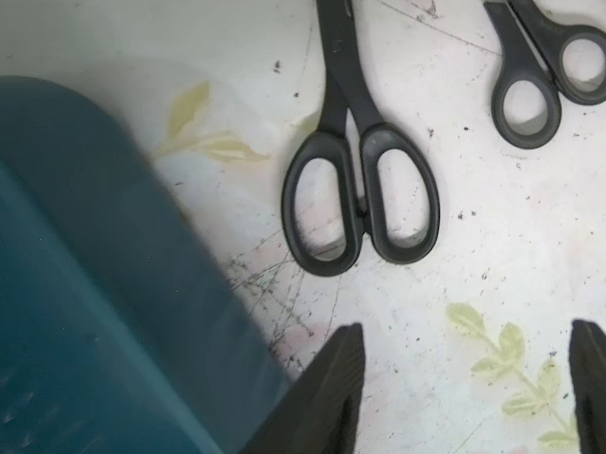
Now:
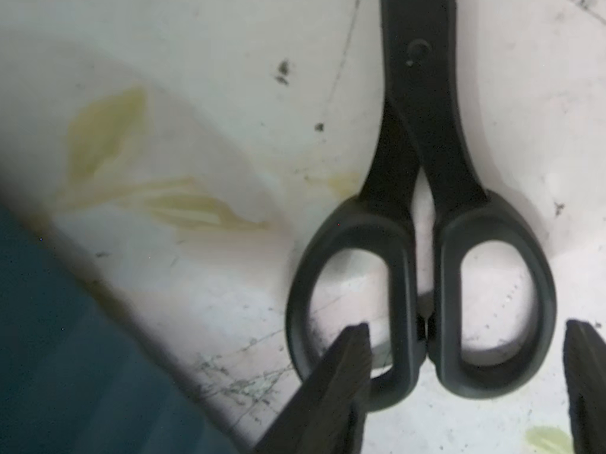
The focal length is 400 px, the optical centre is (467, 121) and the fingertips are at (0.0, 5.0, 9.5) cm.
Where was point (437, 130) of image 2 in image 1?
[355, 86]
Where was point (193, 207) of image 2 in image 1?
[230, 148]
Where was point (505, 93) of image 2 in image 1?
[389, 67]
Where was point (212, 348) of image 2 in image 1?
[237, 248]
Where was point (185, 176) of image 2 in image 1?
[227, 129]
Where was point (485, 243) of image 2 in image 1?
[390, 151]
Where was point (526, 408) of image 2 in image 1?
[442, 286]
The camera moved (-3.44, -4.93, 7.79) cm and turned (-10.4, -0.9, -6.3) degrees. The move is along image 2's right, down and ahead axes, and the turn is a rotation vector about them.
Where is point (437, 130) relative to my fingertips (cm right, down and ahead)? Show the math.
In image 1: (355, 86)
Lens distortion: small
Corrected for the turn = (355, 86) rotated by (10.4, 0.9, 6.3) degrees = (367, -1)
Disparity in y = -1 - 130 = -131 px
Pixels from centre = -1 - 121 = -122 px
Depth = (focal length * move down - pixels from centre * move ahead) / disparity = (400 * (-4.93) - (-122) * 7.79) / (-131) = (-1972 - (-950.38)) / (-131) = -1021.62 / (-131) = 7.8 cm
Right of the camera = (x - centre x) * depth / focal length = (437 - 467) * 7.8 / 400 = -0.6 cm
Down from the camera = (y - centre y) * depth / focal length = (130 - 121) * 7.8 / 400 = 0.2 cm
From the fingertips = (right, down, depth) - fingertips = (-0.6, 0.2, 7.8) - (0.0, 5.0, 9.5) = (-0.6, -4.8, -1.7) cm
Between the fingers? no
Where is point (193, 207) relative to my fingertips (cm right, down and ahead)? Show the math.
In image 1: (230, 148)
Lens distortion: small
Corrected for the turn = (230, 148) rotated by (10.4, 0.9, 6.3) degrees = (239, 49)
Disparity in y = 49 - 207 = -158 px
Pixels from centre = 49 - 121 = -72 px
Depth = (focal length * move down - pixels from centre * move ahead) / disparity = (400 * (-4.93) - (-72) * 7.79) / (-158) = (-1972 - (-560.88)) / (-158) = -1411.12 / (-158) = 8.9 cm
Right of the camera = (x - centre x) * depth / focal length = (193 - 467) * 8.9 / 400 = -6.1 cm
Down from the camera = (y - centre y) * depth / focal length = (207 - 121) * 8.9 / 400 = 1.9 cm
From the fingertips = (right, down, depth) - fingertips = (-6.1, 1.9, 8.9) - (0.0, 5.0, 9.5) = (-6.1, -3.1, -0.6) cm
Between the fingers? no
